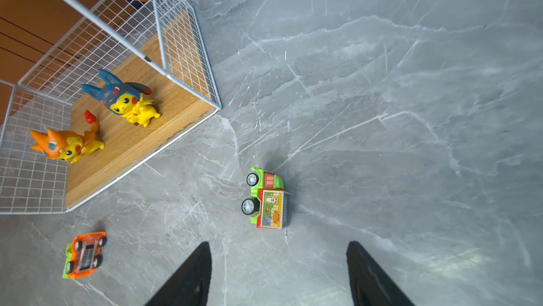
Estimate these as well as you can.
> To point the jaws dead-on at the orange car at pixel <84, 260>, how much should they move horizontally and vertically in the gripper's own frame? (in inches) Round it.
left 10 in, down 6 in
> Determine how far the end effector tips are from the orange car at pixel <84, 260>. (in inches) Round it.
roughly 12 in
